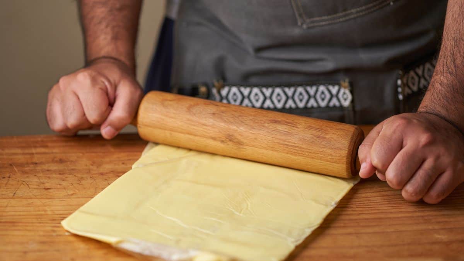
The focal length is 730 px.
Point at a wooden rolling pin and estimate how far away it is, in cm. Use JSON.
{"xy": [250, 133], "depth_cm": 79.2}
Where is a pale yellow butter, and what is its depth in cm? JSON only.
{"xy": [208, 207], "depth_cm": 70.8}
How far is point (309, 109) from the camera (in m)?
0.949
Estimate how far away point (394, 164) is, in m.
0.712
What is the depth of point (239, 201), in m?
0.719
